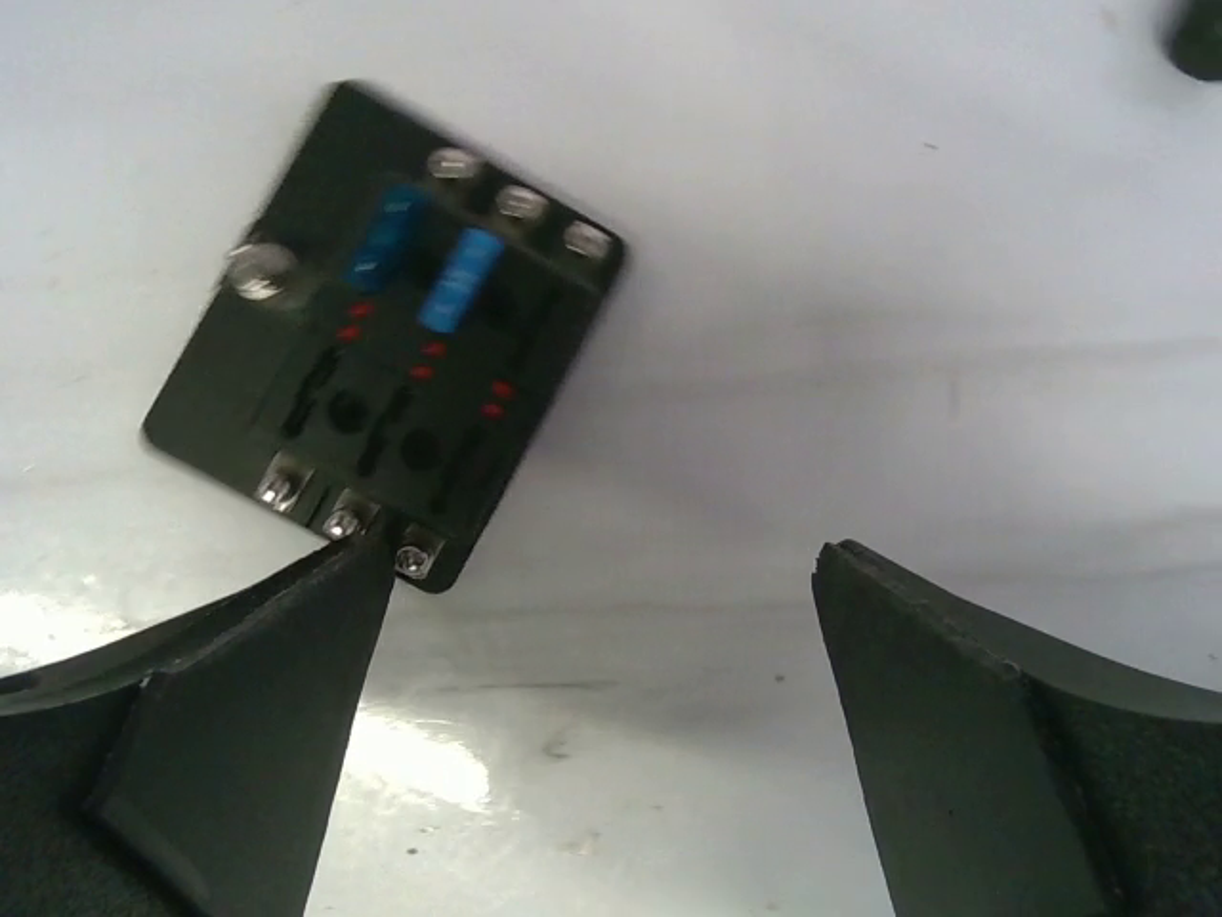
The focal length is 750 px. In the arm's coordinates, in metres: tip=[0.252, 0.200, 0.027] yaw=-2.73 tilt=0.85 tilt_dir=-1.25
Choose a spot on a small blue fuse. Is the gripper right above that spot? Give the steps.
Small blue fuse: at (472, 258)
Going straight down, the gripper lands at: (583, 541)
Gap right in the image ~ -0.023 m
Gap up in the image ~ 0.060 m
Image right, in the arm's axes = (cos(yaw), sin(yaw)) = (cos(-2.73), sin(-2.73)) = (-0.916, -0.400)
Image up, in the arm's axes = (-sin(yaw), cos(yaw)) = (0.400, -0.916)
Move = gap right * image right + gap up * image up = -0.023 * (-0.916, -0.400) + 0.060 * (0.400, -0.916) = (0.045, -0.046) m
Goal = tip + move = (0.252, 0.200) + (0.045, -0.046) = (0.297, 0.154) m
Distance to move = sqrt(0.045**2 + (-0.046)**2) = 0.064 m
Lined up (within 0.02 m)? 0.064 >= 0.02, so no
